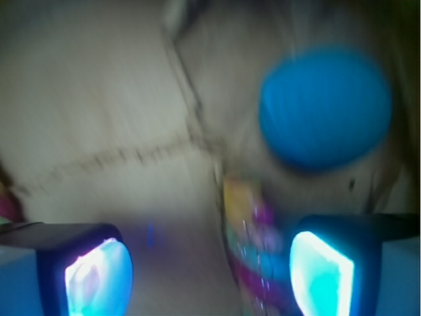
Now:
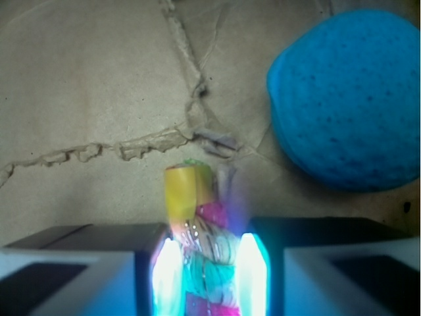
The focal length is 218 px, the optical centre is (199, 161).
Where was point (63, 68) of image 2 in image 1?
[85, 89]
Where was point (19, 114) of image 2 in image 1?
[54, 128]
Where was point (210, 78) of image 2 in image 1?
[202, 93]
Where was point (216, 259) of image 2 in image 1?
moved
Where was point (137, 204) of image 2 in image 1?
[152, 191]
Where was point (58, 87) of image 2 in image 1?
[83, 106]
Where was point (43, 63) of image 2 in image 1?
[68, 86]
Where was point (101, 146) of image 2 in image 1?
[121, 149]
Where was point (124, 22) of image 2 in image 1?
[130, 49]
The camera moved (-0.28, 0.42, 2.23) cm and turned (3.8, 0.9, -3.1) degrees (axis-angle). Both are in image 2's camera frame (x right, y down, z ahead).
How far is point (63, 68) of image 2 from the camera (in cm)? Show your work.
In image 1: (85, 89)
Lens distortion: too large to triangulate
Depth ≈ 7.0 cm
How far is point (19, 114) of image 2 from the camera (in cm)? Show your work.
In image 1: (54, 128)
Lens distortion: too large to triangulate
Depth ≈ 6.8 cm
